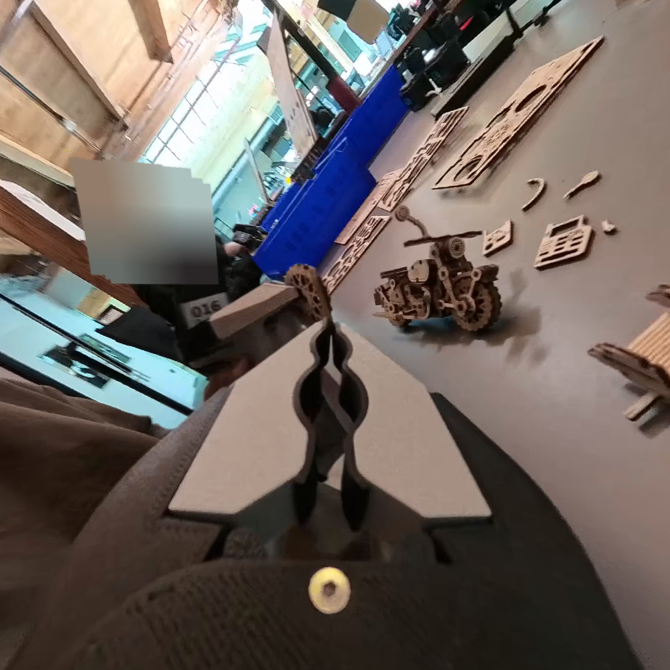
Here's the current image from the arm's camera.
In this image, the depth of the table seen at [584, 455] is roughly 13.5 centimetres.
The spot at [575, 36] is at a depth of 38.7 centimetres.
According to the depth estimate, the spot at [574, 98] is 31.3 centimetres from the camera.
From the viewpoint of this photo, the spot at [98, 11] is 396.8 centimetres away.
